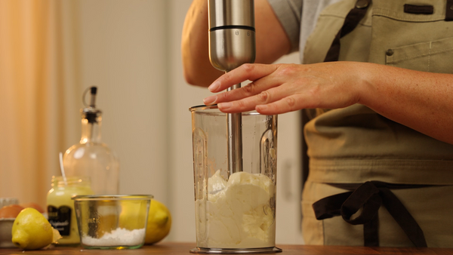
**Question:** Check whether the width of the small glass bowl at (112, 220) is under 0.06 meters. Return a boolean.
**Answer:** False

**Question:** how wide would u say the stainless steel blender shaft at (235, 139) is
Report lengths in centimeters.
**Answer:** 1.5

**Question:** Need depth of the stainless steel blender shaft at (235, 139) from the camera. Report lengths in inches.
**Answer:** 30.9

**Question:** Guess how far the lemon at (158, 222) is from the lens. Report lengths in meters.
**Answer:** 0.973

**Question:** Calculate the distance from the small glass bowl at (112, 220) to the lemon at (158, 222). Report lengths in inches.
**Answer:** 3.6

